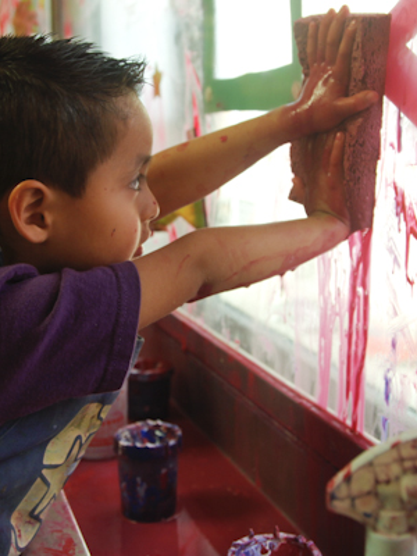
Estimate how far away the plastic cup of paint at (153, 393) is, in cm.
124.4
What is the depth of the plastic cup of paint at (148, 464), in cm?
93.1
